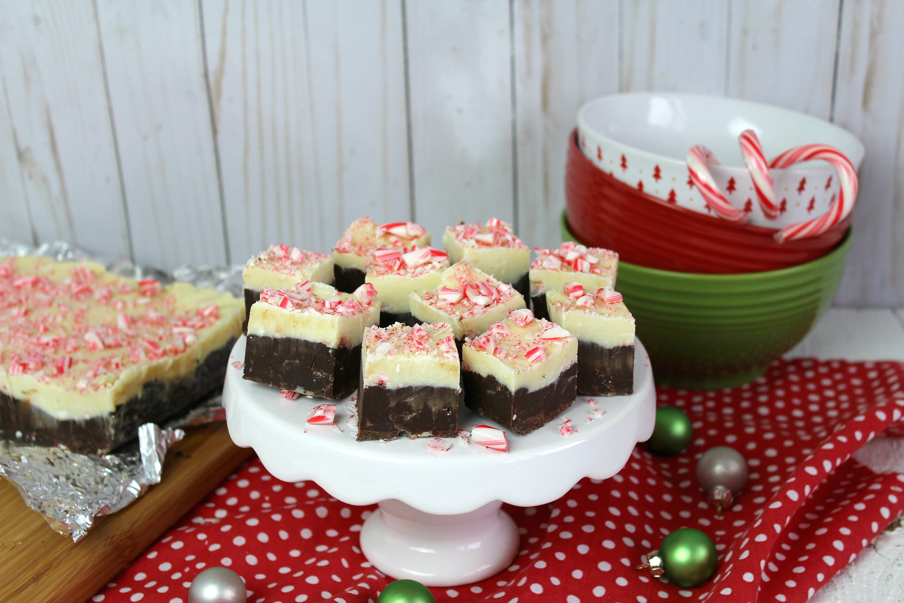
width of the peppermint bark fudge square at pixel x=309, y=339	2.0 in
the red ceramic bowl at pixel x=673, y=229 estimated length	5.6 in
